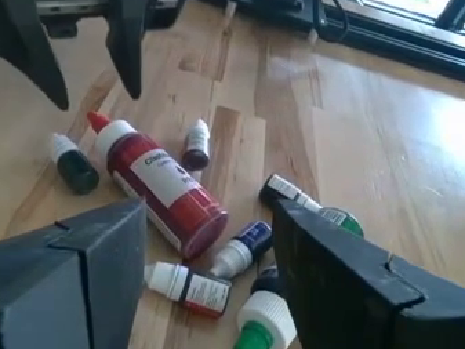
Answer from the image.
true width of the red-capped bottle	31mm
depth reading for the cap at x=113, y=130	280mm
